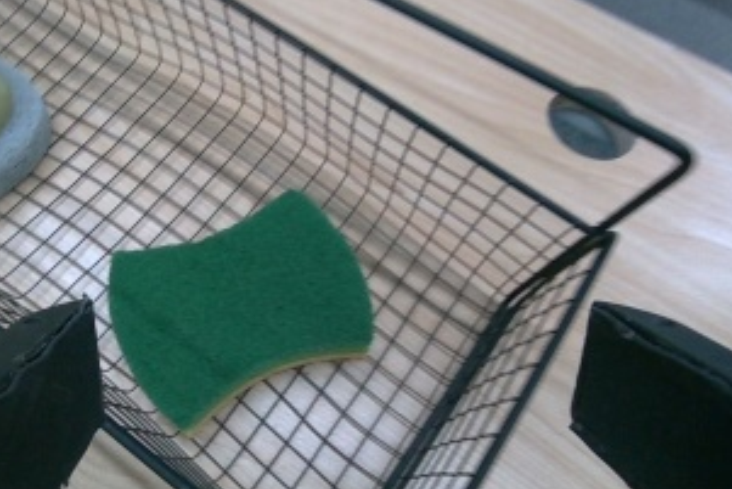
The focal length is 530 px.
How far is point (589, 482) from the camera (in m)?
0.216
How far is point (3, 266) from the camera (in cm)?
23.8
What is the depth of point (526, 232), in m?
0.258
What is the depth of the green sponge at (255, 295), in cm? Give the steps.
True span ≈ 9.8 cm
Opposite edges: (127, 357), (351, 250)
Span in pixels = sqrt((351 - 127)^2 + (357 - 250)^2) = 248 px
Distance = focal length * true span / span in pixels = 530 * 9.8 / 248 = 20.9 cm
